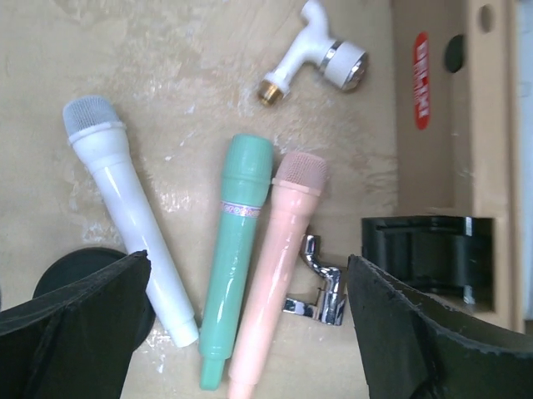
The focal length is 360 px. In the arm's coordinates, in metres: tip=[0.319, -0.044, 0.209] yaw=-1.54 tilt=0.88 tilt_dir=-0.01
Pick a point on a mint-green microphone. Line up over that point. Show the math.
Mint-green microphone: pixel (251, 151)
Spot straight below the gripper: (247, 237)
Error right in the image ≈ 0.002 m
Error up in the image ≈ 0.073 m
Image right, in the arm's axes = (cos(yaw), sin(yaw)) = (cos(-1.54), sin(-1.54)) = (0.031, -1.000)
Image up, in the arm's axes = (-sin(yaw), cos(yaw)) = (1.000, 0.031)
Move = error right · image right + error up · image up = 0.002 · (0.031, -1.000) + 0.073 · (1.000, 0.031) = (0.073, 0.000) m
New position = tip + move = (0.319, -0.044) + (0.073, 0.000) = (0.392, -0.044) m
Length of the move = √(0.073² + 0.000²) = 0.073 m
Lined up to begin with (within 0.02 m)? 0.073 ≥ 0.02, so no
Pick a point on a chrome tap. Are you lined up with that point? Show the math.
Chrome tap: pixel (325, 311)
Spot straight below the gripper: (247, 237)
Error right in the image ≈ 0.072 m
Error up in the image ≈ -0.068 m
Image right, in the arm's axes = (cos(yaw), sin(yaw)) = (cos(-1.54), sin(-1.54)) = (0.031, -1.000)
Image up, in the arm's axes = (-sin(yaw), cos(yaw)) = (1.000, 0.031)
Move = error right · image right + error up · image up = 0.072 · (0.031, -1.000) + (-0.068) · (1.000, 0.031) = (-0.066, -0.074) m
New position = tip + move = (0.319, -0.044) + (-0.066, -0.074) = (0.253, -0.118) m
Length of the move = √((-0.066)² + (-0.074)²) = 0.099 m
Lined up (within 0.02 m)? 0.099 ≥ 0.02, so no
